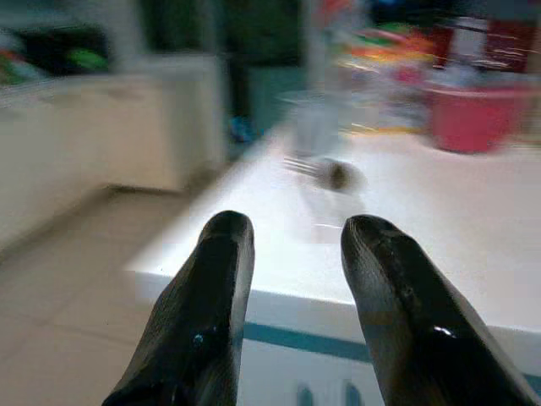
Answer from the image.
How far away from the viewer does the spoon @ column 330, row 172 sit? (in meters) 0.410 metres
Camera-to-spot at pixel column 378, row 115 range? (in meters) 0.576 metres
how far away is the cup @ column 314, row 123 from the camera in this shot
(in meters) 0.462 metres
